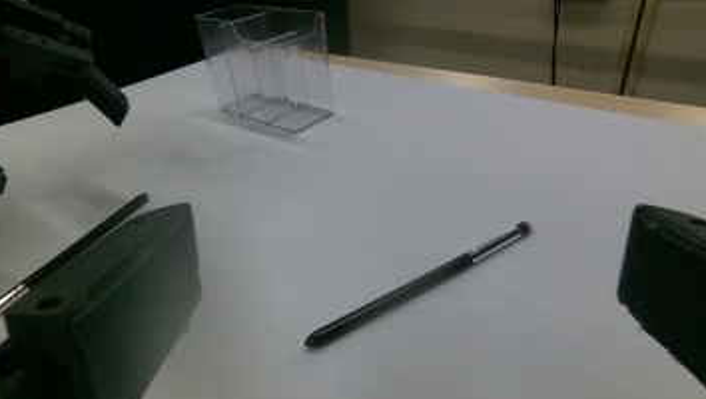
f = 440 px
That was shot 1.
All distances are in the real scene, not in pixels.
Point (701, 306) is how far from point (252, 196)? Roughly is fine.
12 inches.
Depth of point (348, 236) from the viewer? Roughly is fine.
11 inches.
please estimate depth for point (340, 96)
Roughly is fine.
19 inches.
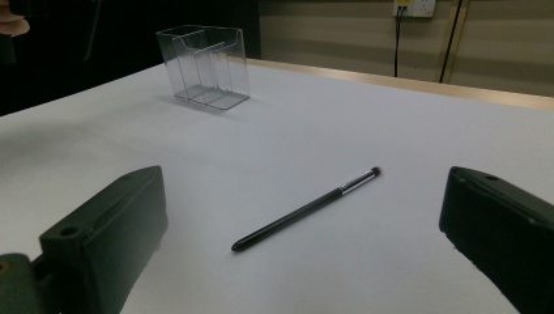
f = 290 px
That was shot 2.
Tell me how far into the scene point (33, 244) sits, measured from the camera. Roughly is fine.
9 inches.
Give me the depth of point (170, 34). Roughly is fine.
16 inches.
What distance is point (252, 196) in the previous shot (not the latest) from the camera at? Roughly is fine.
13 inches.
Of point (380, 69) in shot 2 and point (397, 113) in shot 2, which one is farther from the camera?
Point (380, 69) in shot 2.
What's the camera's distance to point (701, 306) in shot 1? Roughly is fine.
3 inches.
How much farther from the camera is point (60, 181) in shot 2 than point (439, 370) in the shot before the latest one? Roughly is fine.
4 inches.
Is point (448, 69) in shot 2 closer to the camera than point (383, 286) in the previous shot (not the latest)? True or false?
False.
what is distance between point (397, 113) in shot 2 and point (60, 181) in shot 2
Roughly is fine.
16 inches.
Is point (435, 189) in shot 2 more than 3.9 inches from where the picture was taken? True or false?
True.
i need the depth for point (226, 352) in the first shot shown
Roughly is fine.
9 inches.
